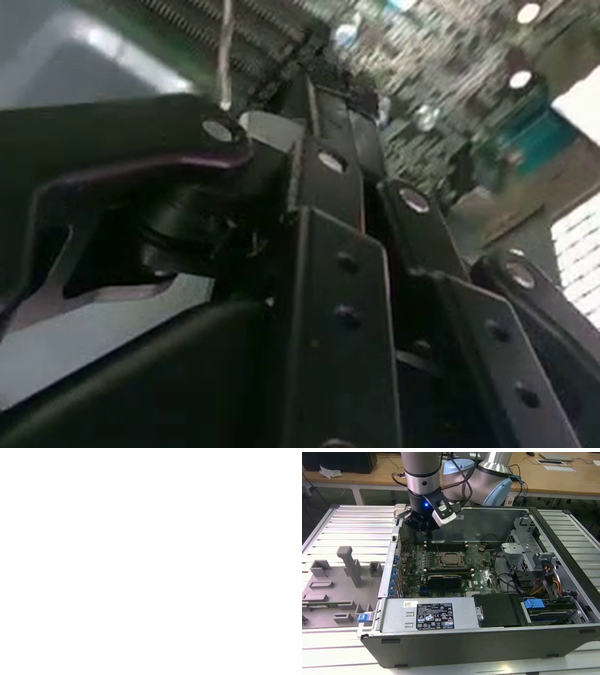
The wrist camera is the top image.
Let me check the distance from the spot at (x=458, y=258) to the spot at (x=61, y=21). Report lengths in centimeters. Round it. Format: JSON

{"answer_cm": 17}

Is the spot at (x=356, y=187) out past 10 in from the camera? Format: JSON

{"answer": false}

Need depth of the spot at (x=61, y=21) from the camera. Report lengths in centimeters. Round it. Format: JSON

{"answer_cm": 23}

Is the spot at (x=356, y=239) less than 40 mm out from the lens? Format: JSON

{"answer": false}

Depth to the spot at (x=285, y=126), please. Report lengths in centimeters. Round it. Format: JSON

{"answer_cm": 13}

